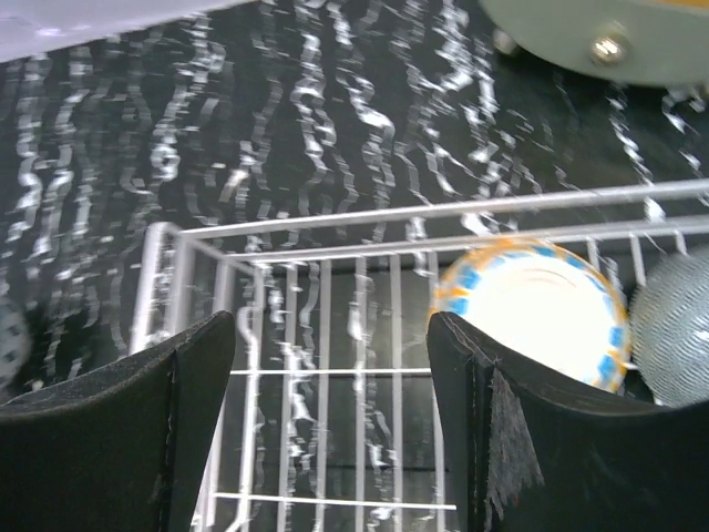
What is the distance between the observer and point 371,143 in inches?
15.48

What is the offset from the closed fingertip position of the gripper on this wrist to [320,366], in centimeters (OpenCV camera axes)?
(-2.0, 6.1, 20.5)

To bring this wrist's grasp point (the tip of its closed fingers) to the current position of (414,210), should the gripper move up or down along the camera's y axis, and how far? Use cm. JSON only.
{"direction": "up", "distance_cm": 5.1}

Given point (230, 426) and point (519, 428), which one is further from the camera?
point (230, 426)

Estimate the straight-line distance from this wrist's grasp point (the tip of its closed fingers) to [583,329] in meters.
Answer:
0.153

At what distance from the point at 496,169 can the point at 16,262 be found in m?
0.489

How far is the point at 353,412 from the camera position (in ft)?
1.113

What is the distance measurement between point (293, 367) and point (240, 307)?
7.2cm

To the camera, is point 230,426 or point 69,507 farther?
point 230,426

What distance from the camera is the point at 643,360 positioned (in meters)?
0.244

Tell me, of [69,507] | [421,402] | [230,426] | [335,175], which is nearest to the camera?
[69,507]

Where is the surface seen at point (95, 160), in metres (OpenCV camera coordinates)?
(-0.278, -0.118, 0.463)

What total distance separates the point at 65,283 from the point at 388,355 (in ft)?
1.090

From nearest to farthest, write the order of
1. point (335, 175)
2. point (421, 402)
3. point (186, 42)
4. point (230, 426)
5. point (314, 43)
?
point (421, 402), point (230, 426), point (335, 175), point (314, 43), point (186, 42)

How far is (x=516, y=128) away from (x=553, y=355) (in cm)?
21.7

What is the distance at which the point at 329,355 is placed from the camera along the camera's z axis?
0.355m

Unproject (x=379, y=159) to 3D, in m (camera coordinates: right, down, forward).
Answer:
(0.021, -0.099, 0.388)

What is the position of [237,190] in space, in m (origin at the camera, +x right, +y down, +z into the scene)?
(-0.112, -0.076, 0.413)

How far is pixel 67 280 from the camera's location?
43.2 cm

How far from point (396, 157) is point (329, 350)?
17.6 centimetres

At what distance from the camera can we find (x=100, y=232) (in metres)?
0.438

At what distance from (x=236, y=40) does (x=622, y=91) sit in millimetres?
374

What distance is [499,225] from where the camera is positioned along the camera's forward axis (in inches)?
13.74

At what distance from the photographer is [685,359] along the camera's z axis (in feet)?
0.736

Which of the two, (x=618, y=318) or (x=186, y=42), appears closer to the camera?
(x=618, y=318)

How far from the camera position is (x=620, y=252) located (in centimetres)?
32.3

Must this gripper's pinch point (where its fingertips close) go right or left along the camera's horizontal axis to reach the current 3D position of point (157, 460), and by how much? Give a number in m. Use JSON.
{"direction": "left", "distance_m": 0.033}
